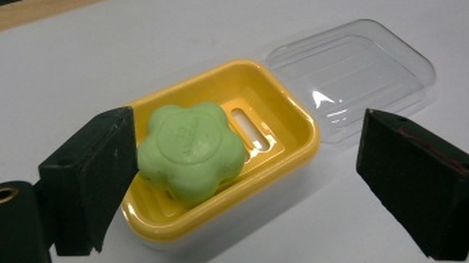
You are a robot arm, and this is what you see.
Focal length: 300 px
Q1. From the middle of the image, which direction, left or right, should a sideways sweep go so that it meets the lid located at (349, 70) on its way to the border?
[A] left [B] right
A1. [B]

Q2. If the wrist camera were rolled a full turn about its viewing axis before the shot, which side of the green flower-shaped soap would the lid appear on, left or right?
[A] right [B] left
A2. [A]

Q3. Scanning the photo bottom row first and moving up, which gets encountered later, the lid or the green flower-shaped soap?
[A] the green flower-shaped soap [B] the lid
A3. [B]

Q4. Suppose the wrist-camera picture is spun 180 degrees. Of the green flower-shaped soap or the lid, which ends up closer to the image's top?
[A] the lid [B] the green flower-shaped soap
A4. [B]

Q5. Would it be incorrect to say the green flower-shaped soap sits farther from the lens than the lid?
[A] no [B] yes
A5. [B]

